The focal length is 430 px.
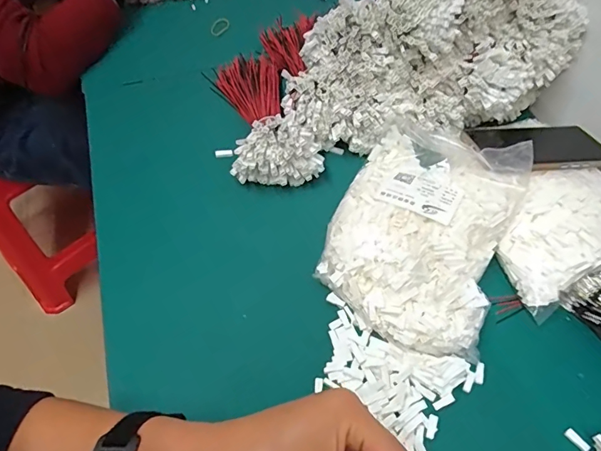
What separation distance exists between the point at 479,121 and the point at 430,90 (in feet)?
0.303

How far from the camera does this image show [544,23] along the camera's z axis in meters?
0.502

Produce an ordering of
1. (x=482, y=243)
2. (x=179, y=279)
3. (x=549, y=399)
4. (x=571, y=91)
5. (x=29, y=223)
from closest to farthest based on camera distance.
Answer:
(x=549, y=399)
(x=482, y=243)
(x=179, y=279)
(x=571, y=91)
(x=29, y=223)

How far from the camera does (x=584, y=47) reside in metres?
0.532

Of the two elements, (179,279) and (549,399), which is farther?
(179,279)

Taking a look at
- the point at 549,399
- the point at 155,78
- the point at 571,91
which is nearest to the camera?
the point at 549,399

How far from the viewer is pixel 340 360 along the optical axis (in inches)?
16.14

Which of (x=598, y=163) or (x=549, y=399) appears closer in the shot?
(x=549, y=399)

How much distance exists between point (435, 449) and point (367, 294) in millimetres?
143

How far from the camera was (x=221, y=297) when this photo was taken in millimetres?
508

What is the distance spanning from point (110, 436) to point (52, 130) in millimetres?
748

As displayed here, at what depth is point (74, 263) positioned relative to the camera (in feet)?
3.821

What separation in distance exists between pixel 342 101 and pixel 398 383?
323 mm

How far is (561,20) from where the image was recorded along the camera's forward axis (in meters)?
0.495

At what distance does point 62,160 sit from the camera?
91.1cm

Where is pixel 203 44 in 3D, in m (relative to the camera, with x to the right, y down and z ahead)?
(-0.159, -0.298, 0.716)

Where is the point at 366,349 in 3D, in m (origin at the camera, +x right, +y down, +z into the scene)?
(0.063, 0.118, 0.415)

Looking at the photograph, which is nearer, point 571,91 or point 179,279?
point 179,279

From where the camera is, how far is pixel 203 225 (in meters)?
0.516

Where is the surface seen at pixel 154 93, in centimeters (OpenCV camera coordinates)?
(-20.6, -18.6, 61.1)

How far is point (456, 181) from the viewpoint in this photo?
1.581 ft

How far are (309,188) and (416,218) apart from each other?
148mm

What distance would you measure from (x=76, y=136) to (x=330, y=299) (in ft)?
2.245
